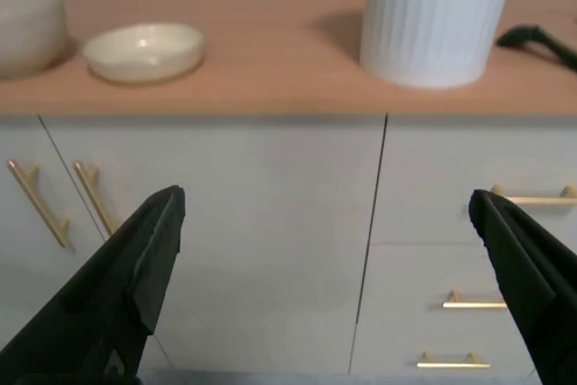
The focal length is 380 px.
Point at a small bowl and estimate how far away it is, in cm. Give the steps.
Pixel: (157, 59)
Edge pixels: (84, 54), (202, 54)
Size in pixels = 202 - 84 = 118 px
Real size ≈ 11.6 cm
Depth = focal length · real size / size in pixels = 380 · 11.6 / 118 = 37.4 cm
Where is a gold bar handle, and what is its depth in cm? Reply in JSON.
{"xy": [26, 175], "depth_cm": 42.1}
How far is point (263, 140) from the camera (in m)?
0.389
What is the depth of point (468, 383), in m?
0.832
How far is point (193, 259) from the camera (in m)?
0.525
